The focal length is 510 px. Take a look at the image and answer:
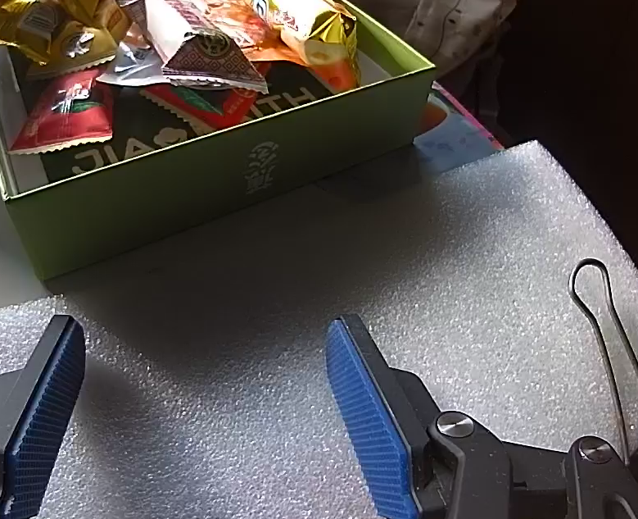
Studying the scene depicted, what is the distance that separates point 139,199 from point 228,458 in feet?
0.23

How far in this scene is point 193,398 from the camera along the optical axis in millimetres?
118

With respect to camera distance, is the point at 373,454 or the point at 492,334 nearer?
the point at 373,454

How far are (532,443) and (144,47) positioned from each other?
7.44 inches

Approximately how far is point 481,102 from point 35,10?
25.34 inches

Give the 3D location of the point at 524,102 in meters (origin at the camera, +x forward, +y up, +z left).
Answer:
(0.761, 0.242, -0.351)

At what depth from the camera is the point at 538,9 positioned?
0.66 m

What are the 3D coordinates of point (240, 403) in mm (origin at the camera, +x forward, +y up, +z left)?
(120, -36, 18)

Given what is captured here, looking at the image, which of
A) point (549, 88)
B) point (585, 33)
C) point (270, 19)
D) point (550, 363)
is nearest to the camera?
point (550, 363)

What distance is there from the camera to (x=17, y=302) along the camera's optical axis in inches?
4.97

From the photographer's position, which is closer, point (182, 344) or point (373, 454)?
point (373, 454)

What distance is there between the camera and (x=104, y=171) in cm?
11.5

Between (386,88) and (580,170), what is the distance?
745 millimetres

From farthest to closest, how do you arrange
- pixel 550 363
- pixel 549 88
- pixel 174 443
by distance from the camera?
pixel 549 88 → pixel 550 363 → pixel 174 443

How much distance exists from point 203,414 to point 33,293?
0.06 m

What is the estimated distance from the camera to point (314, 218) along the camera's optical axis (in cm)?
16.3

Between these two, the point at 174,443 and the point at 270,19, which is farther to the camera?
the point at 270,19

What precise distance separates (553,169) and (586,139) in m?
0.68

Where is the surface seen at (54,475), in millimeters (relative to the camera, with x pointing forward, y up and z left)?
(98, -53, 58)

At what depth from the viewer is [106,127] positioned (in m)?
0.15

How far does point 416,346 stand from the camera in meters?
0.14

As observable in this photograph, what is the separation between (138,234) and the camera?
0.14 metres

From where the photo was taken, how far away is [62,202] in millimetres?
114
